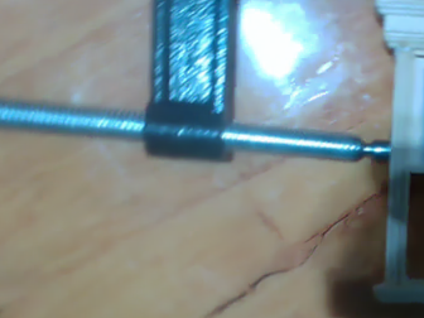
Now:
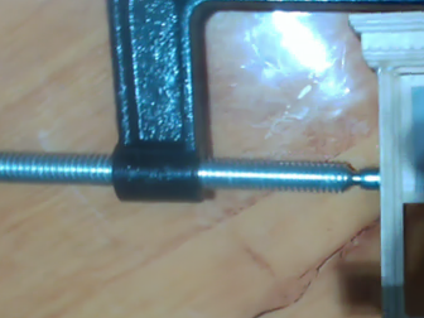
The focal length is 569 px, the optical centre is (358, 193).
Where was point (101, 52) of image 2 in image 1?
[140, 15]
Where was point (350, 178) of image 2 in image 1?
[361, 149]
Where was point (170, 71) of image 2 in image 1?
[206, 37]
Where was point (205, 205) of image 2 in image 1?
[223, 167]
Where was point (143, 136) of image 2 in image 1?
[173, 97]
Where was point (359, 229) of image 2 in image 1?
[363, 198]
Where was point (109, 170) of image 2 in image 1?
[140, 125]
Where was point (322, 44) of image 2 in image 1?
[344, 26]
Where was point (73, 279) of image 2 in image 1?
[91, 231]
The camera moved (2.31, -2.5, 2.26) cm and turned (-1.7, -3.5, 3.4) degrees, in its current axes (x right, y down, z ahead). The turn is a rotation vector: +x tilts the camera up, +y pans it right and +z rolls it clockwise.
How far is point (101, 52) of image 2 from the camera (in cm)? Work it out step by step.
Match in image 1: (140, 15)
Lens distortion: small
With the camera's turn undone = (140, 15) rotated by (1.7, 3.5, -3.4) degrees = (167, 13)
Shift in x = 167 − 101 = 66 px
Pixels from centre = 167 − 358 = -191 px
Depth = (focal length × move right − pixels from centre × move ahead) ÷ shift = (569 × 2.31 − (-191) × 2.26) ÷ 66 = (1314.39 − (-431.66)) ÷ 66 = 1746.05 ÷ 66 = 26.5 cm
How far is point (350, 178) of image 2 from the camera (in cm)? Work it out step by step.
Match in image 1: (361, 149)
Lens distortion: small
With the camera's turn undone = (361, 149) rotated by (1.7, 3.5, -3.4) degrees = (393, 131)
Shift in y = 131 − 178 = -47 px
Pixels from centre = 131 − 193 = -62 px
Depth = (focal length × move down − pixels from centre × move ahead) ÷ shift = (569 × (-2.5) − (-62) × 2.26) ÷ (-47) = (-1422.5 − (-140.12)) ÷ (-47) = -1282.38 ÷ (-47) = 27.3 cm
